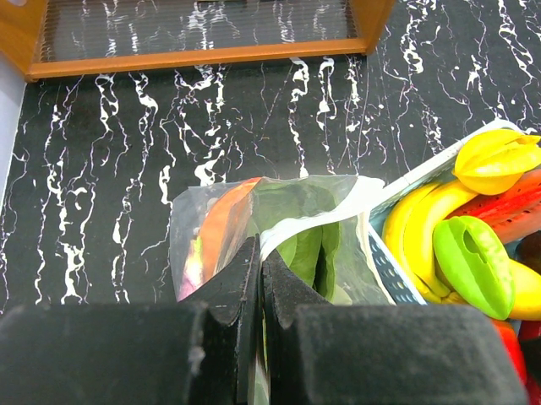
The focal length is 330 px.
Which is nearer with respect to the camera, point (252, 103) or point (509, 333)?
point (509, 333)

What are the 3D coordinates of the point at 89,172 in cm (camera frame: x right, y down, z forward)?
(-22.7, -4.2, 42.7)

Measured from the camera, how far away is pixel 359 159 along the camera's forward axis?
1.425 ft

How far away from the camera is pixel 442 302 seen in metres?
0.335

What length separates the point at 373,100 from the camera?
462 millimetres

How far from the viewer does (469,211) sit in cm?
35.1

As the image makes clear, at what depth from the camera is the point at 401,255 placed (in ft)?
1.111

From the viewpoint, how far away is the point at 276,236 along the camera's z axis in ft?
0.453

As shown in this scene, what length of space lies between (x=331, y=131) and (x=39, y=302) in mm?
416

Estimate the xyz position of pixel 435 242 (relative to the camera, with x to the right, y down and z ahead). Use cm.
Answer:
(16.8, 3.7, 32.2)

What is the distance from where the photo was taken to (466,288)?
0.296 metres

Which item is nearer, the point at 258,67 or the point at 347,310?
the point at 347,310

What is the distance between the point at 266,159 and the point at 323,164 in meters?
0.074

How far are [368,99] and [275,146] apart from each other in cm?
15.1

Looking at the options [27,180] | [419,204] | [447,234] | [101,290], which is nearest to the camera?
[447,234]

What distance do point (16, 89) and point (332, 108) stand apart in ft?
1.456

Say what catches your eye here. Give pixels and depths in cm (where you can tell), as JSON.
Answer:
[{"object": "green leaf", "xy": [313, 245]}, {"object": "watermelon slice", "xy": [520, 207], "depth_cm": 33.2}]

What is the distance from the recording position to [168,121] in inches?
17.72
